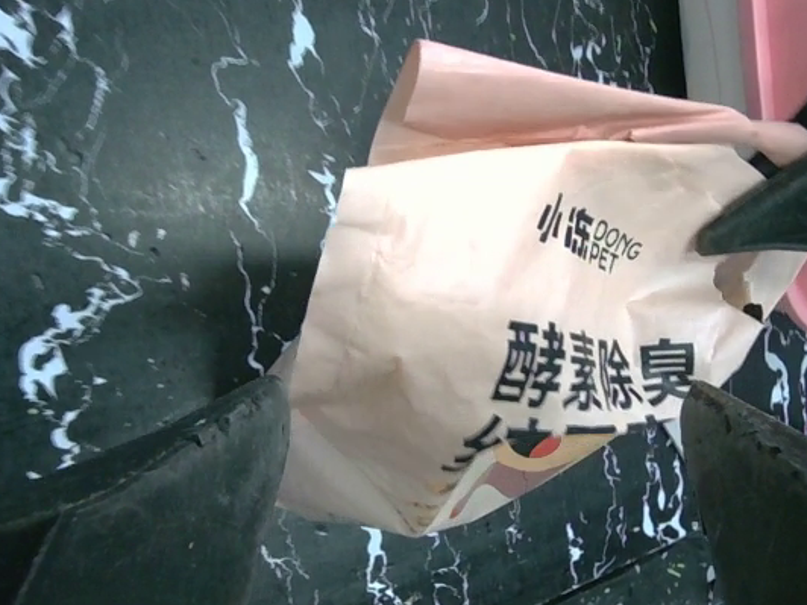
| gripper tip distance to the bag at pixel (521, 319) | 3 centimeters |
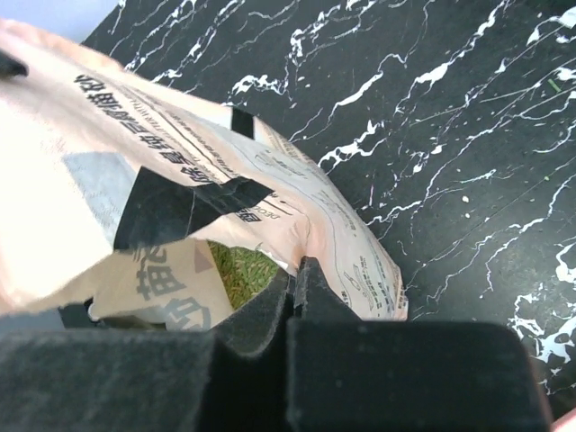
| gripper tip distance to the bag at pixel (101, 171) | 7 centimeters |
